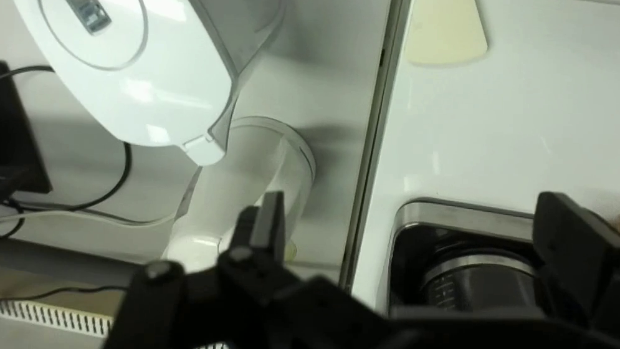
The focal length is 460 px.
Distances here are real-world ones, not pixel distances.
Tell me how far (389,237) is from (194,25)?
36.1cm

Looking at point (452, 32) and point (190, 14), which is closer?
point (190, 14)

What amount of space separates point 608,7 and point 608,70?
0.06 meters

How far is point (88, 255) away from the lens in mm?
945

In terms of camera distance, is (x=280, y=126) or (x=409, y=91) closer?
(x=409, y=91)

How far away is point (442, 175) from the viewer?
0.51 metres

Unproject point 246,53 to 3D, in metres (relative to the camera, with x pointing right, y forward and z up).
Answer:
(-0.053, 0.382, 0.101)

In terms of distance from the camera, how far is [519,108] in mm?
456

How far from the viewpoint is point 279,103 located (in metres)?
0.67

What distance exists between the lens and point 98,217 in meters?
0.88

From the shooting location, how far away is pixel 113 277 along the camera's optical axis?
2.948 feet

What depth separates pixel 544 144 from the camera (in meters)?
0.47

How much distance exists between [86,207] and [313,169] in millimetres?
456

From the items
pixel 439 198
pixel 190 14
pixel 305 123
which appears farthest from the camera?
pixel 305 123

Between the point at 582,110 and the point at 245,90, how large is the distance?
43.2cm

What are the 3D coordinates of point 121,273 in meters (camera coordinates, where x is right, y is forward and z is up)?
(-0.367, 0.910, -0.192)

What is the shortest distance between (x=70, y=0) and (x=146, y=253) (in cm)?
66.1

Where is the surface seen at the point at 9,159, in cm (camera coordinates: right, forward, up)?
(-52.8, 82.1, 2.6)

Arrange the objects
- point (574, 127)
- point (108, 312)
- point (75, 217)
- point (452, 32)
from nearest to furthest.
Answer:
point (452, 32) < point (574, 127) < point (108, 312) < point (75, 217)

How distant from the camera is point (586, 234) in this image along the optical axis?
13.0 centimetres

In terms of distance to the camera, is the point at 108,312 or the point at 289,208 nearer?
the point at 289,208

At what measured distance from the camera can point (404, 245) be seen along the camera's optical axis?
51.0cm

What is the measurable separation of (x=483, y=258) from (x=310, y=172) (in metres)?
0.31
